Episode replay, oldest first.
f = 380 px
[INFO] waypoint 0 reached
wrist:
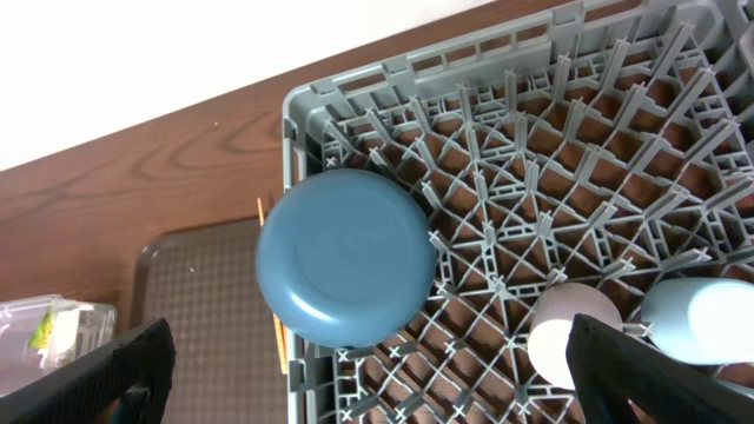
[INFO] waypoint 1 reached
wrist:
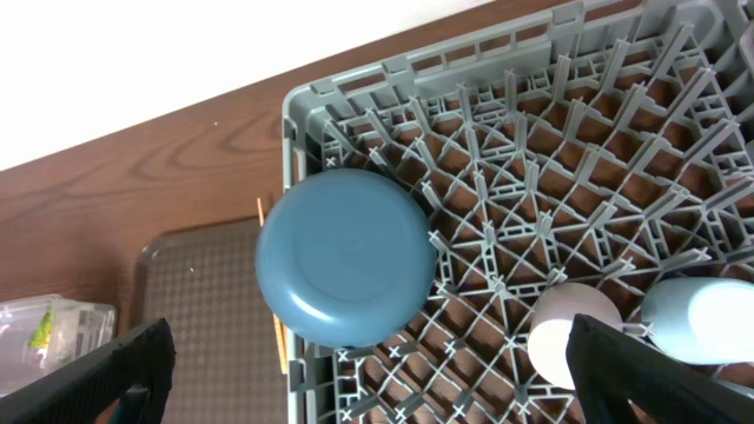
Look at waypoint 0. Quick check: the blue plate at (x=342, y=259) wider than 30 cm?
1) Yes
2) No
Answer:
2) No
